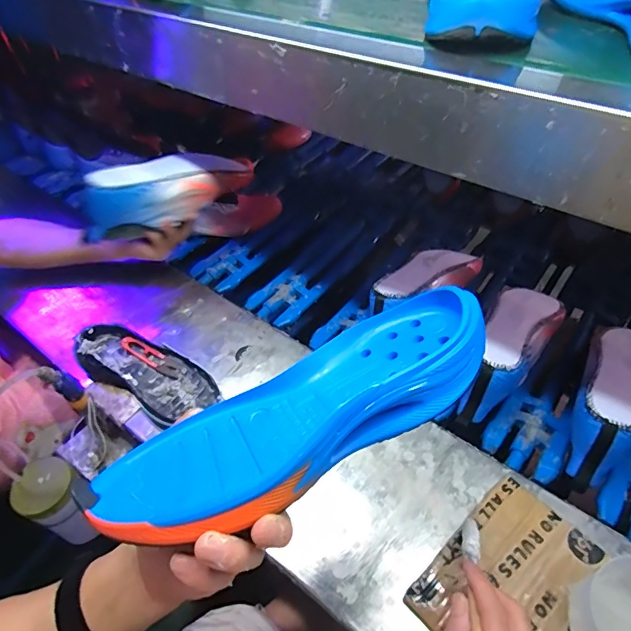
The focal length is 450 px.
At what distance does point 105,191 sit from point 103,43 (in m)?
0.18

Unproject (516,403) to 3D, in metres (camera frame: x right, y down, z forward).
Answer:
(0.274, 0.120, 0.617)

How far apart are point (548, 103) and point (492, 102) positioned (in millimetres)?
38

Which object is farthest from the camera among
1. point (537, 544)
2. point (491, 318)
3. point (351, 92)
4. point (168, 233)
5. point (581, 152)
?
point (168, 233)

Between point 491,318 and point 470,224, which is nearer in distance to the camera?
point 491,318

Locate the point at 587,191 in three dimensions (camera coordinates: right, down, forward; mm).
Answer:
(195, -89, 325)

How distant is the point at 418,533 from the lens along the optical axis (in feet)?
1.58

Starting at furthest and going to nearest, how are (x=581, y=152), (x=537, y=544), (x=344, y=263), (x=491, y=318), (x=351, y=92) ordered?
1. (x=344, y=263)
2. (x=491, y=318)
3. (x=537, y=544)
4. (x=351, y=92)
5. (x=581, y=152)

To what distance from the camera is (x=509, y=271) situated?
2.574 ft

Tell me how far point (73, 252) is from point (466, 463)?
0.67 metres

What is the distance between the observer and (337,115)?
0.42 metres

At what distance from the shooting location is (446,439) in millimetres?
550

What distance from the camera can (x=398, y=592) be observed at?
0.45m

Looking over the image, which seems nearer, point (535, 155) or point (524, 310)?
point (535, 155)

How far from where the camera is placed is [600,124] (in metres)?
0.29

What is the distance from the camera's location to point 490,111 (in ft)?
1.09

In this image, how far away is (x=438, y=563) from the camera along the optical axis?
1.492ft

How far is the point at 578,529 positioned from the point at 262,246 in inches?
25.92

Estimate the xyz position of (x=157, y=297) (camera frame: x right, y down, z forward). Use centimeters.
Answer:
(-26.6, -3.1, 76.4)

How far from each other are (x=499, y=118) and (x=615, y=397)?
36.8 cm

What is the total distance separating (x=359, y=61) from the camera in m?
0.38

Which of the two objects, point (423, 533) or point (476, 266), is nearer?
point (423, 533)

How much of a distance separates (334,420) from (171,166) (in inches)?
22.92
